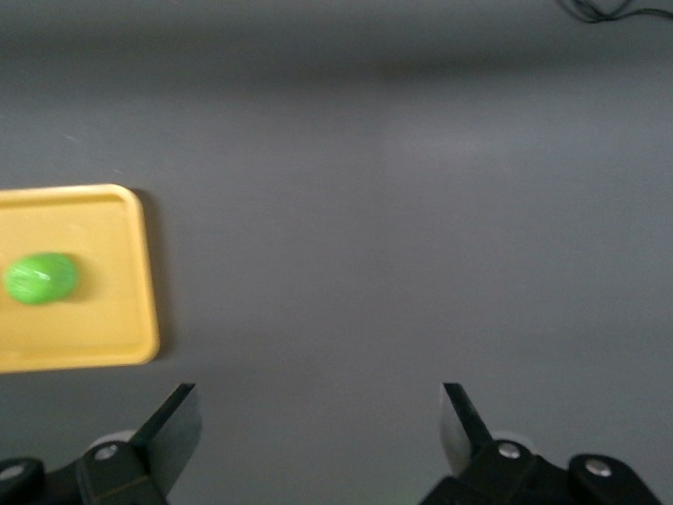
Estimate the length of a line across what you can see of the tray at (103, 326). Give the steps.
Physical size ≈ 26.8 cm
Edges: (68, 186), (80, 366)
Apparent size = sqrt((80 - 68)^2 + (366 - 186)^2) = 180 px
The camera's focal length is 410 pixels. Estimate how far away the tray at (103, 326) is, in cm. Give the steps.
Depth = focal length * physical size / apparent size = 410 * 26.8 / 180 = 61.0 cm
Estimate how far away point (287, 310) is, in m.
0.62
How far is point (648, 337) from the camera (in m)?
0.63
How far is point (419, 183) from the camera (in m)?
0.60
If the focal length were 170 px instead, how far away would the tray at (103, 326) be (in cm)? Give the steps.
Depth = focal length * physical size / apparent size = 170 * 26.8 / 180 = 25.3 cm
